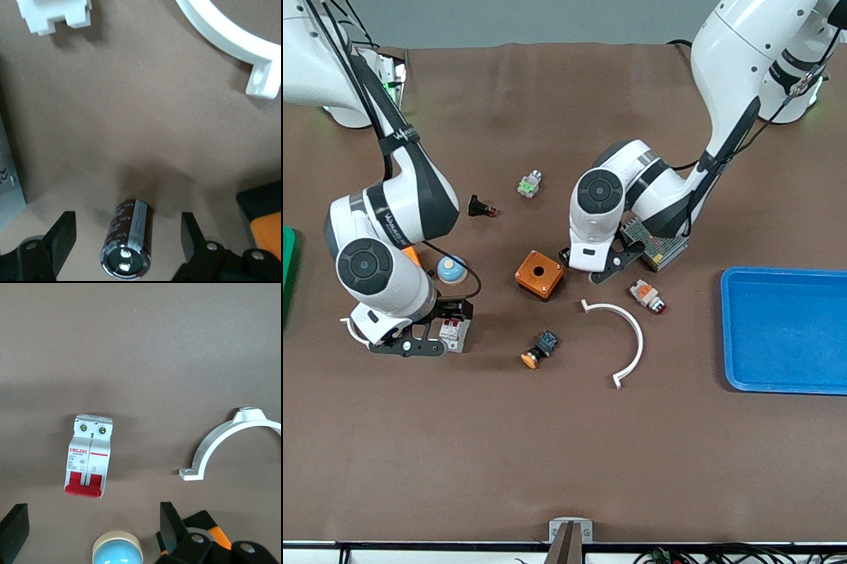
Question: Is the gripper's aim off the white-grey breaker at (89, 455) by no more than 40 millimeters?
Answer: Yes.

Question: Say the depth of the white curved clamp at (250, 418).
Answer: From the lens, the white curved clamp at (250, 418) is about 239 millimeters away.

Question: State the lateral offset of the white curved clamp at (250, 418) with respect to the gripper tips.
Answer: The lateral move that lines the hand up with the white curved clamp at (250, 418) is 162 millimeters to the right.

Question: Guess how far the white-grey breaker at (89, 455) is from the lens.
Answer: The range from the camera to the white-grey breaker at (89, 455) is 196 millimeters.

